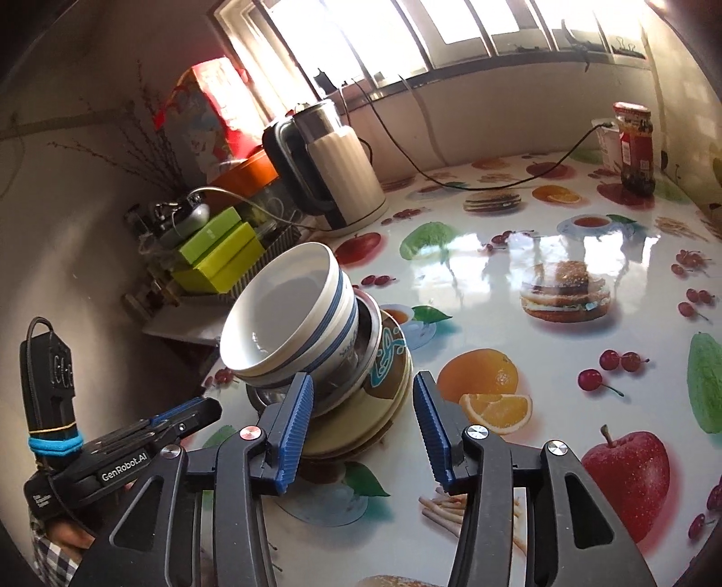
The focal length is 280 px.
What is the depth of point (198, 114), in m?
0.466
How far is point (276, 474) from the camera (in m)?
0.065
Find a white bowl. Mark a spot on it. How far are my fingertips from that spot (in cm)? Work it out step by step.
Where the fingertips would meet: pixel (362, 383), depth ≈ 12.9 cm
White bowl: pixel (332, 349), depth ≈ 16.5 cm
Ahead = object depth - fingertip depth = 16.5 - 12.9 = 3.6 cm
Right of the fingertips ≈ -1.8 cm
Down from the fingertips ≈ -1.1 cm
Straight-line distance = √(ahead² + right² + down²) = √(3.6² + (-1.8)² + (-1.1)²) = 4.2 cm
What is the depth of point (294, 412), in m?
0.090
